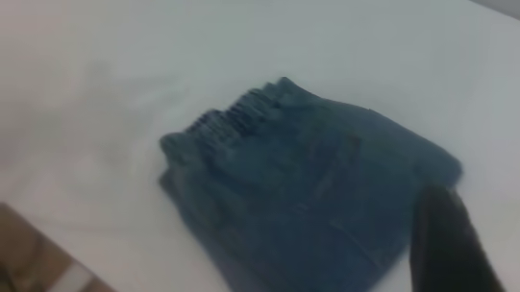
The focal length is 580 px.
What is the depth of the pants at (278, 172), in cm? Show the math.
Actual span ≈ 26.1 cm
Edge pixels: (203, 114), (395, 263)
Span in pixels = √((395 - 203)² + (263 - 114)²) = 243 px
Distance from the camera = focal length · actual span / span in pixels = 580 · 26.1 / 243 = 62.3 cm
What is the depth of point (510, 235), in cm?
59.3
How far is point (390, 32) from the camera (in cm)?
78.0
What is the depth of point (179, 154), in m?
0.61
